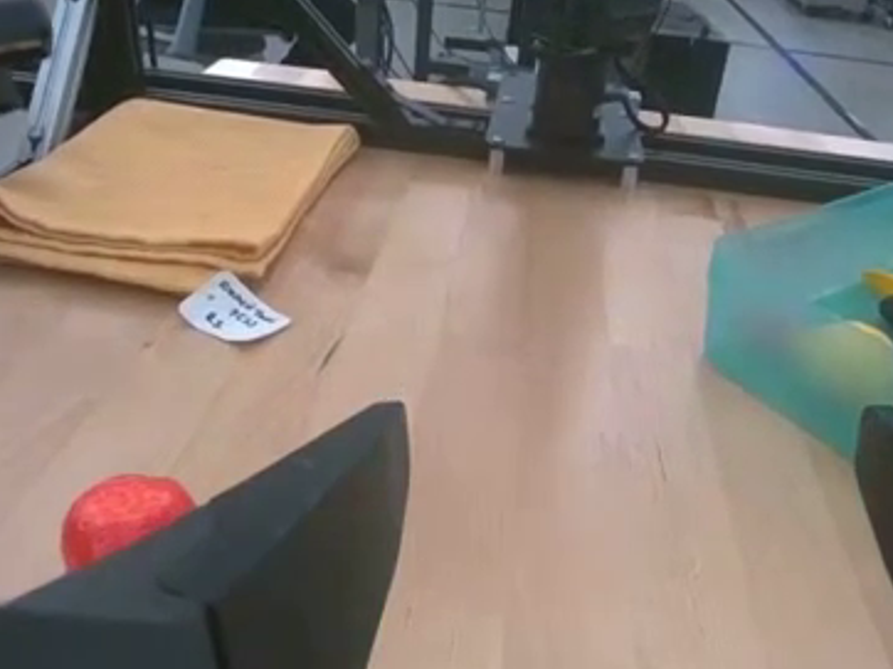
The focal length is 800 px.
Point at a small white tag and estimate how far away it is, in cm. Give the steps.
Pixel: (225, 309)
Opposite edges: (198, 289), (261, 338)
Apparent size = √((261 - 198)² + (338 - 289)²) = 80 px
True size ≈ 4.4 cm
Distance = focal length × true size / apparent size = 800 × 4.4 / 80 = 44.0 cm
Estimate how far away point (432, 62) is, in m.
3.374
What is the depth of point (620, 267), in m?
0.528
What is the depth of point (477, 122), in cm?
66.1
